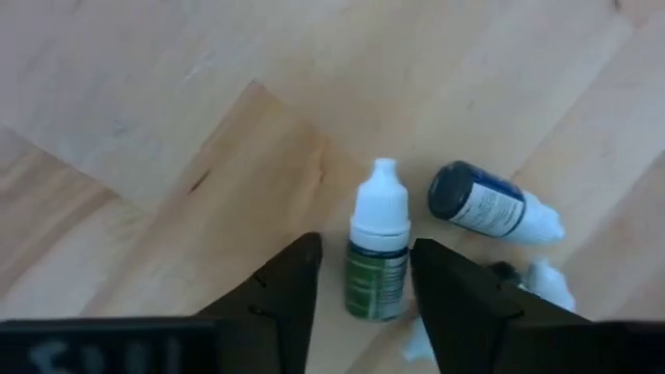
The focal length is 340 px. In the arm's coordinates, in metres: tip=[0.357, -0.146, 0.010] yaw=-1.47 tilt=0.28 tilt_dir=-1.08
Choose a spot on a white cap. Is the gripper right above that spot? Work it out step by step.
White cap: at (379, 219)
Where the gripper would land: (366, 249)
Error right in the image ≈ -0.002 m
Error up in the image ≈ 0.015 m
Image right, in the arm's axes = (cos(yaw), sin(yaw)) = (cos(-1.47), sin(-1.47)) = (0.101, -0.995)
Image up, in the arm's axes = (-sin(yaw), cos(yaw)) = (0.995, 0.101)
Move = error right * image right + error up * image up = -0.002 * (0.101, -0.995) + 0.015 * (0.995, 0.101) = (0.015, 0.004) m
Goal = tip + move = (0.357, -0.146) + (0.015, 0.004) = (0.372, -0.142) m
Length of the move = sqrt(0.015^2 + 0.004^2) = 0.016 m
Lined up (within 0.02 m)? 0.016 < 0.02, so yes
